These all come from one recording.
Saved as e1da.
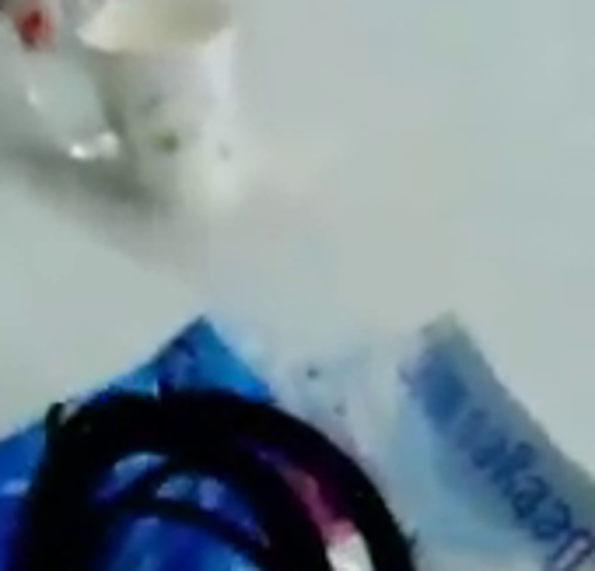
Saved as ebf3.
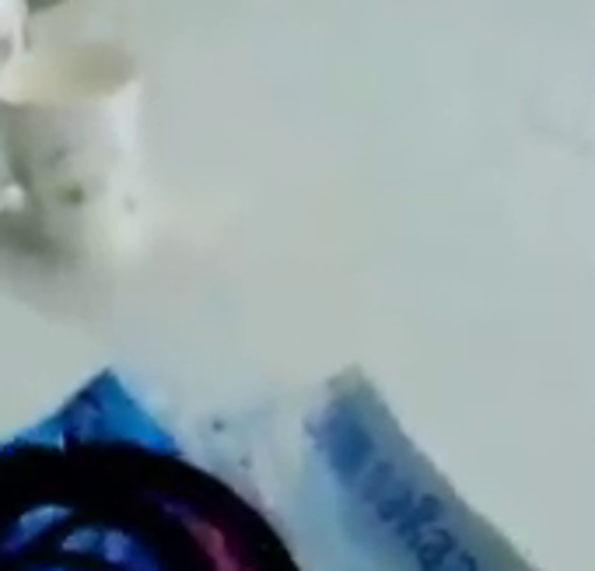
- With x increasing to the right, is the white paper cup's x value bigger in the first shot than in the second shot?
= yes
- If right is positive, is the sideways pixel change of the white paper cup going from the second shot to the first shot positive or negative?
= positive
